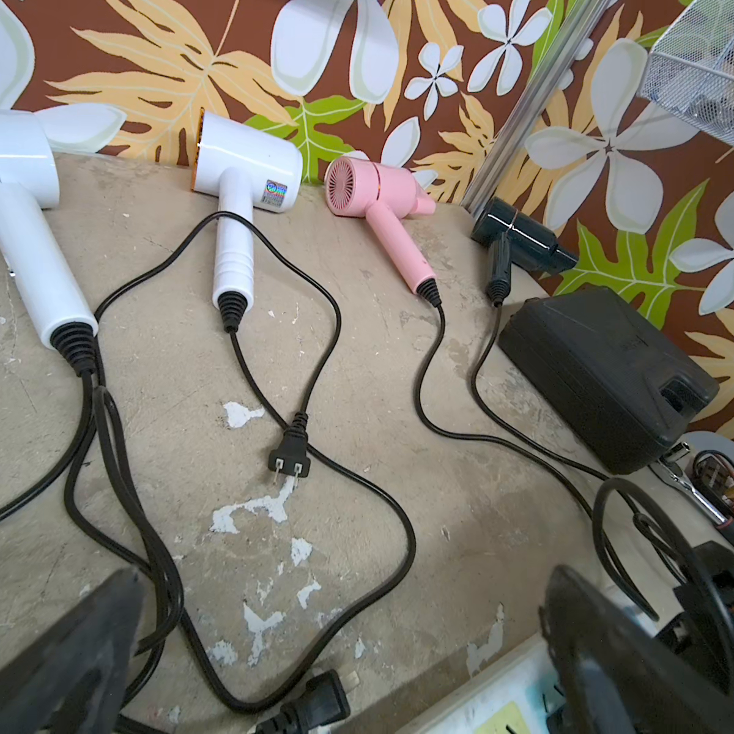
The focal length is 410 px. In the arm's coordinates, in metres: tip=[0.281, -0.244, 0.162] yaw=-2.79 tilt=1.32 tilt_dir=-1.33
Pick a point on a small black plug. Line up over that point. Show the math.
Small black plug: pixel (287, 457)
Where the gripper would land: (227, 713)
Gap right in the picture ~ 0.011 m
Gap up in the picture ~ 0.123 m
Picture right, in the arm's axes = (cos(yaw), sin(yaw)) = (cos(-2.79), sin(-2.79)) = (-0.939, -0.344)
Picture up, in the arm's axes = (-sin(yaw), cos(yaw)) = (0.344, -0.939)
Move = gap right * picture right + gap up * picture up = 0.011 * (-0.939, -0.344) + 0.123 * (0.344, -0.939) = (0.032, -0.119) m
Target = tip + move = (0.281, -0.244) + (0.032, -0.119) = (0.313, -0.363) m
Distance to move = sqrt(0.032**2 + (-0.119)**2) = 0.123 m
Lined up to begin with (within 0.02 m)? 0.123 >= 0.02, so no
